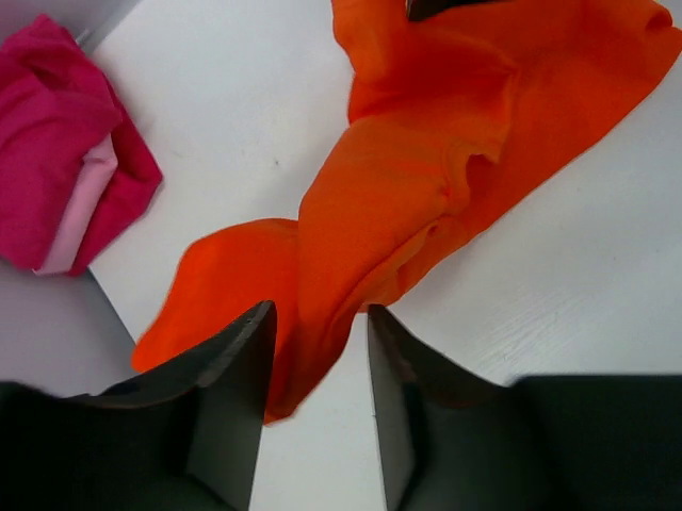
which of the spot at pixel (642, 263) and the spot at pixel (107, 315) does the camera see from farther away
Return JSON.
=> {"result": "spot at pixel (107, 315)"}
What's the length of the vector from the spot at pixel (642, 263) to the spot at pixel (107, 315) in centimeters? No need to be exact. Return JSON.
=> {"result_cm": 61}
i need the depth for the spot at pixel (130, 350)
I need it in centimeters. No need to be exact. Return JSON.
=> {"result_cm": 54}
